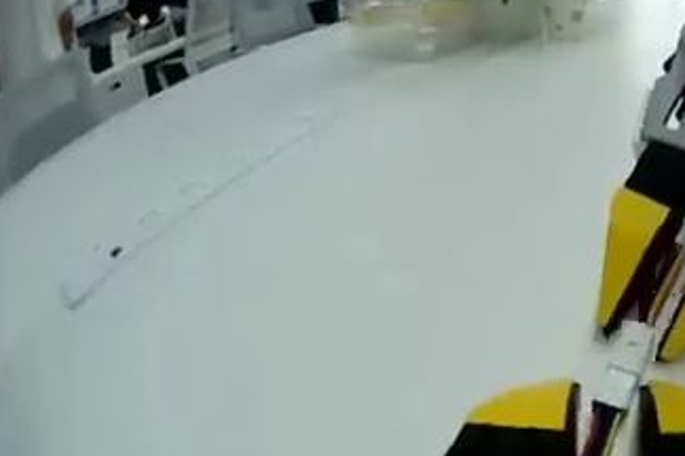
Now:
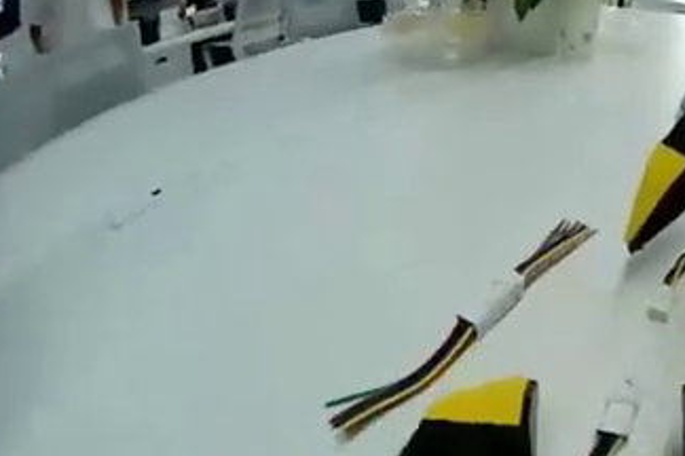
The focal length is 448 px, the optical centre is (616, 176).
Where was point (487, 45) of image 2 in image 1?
[468, 32]
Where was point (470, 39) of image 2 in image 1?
[447, 27]
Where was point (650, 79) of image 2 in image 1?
[651, 57]
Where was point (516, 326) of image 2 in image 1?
hidden
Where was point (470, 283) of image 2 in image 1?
[568, 341]
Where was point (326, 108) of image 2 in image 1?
[300, 119]
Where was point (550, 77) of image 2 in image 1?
[546, 61]
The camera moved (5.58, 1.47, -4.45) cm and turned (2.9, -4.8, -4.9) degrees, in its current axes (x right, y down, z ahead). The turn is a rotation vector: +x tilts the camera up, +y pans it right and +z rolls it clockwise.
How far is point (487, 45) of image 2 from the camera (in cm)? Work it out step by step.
Match in image 1: (468, 32)
Lens distortion: too large to triangulate
Estimated depth ≈ 65.4 cm
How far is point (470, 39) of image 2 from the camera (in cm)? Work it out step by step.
Match in image 1: (447, 27)
Lens distortion: too large to triangulate
Estimated depth ≈ 63.1 cm
